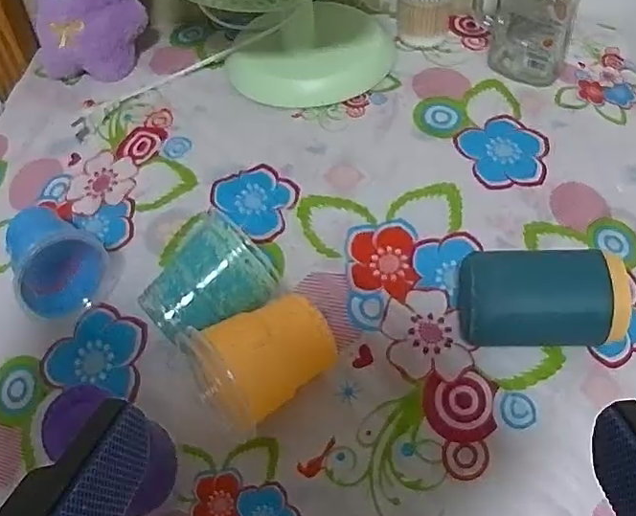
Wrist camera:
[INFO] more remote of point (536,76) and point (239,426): point (536,76)
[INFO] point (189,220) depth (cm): 47.3
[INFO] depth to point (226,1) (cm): 44.3
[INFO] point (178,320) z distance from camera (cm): 36.4
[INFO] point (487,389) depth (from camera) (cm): 36.5
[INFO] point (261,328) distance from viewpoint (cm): 34.1
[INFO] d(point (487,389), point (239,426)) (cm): 16.1
